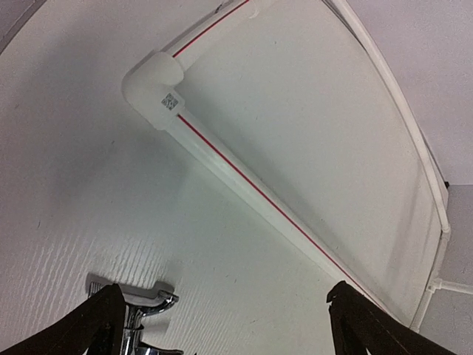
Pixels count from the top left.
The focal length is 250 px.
distance, fingertips to the shiny silver faucet @ (140, 307) (centimeters) = 13.5
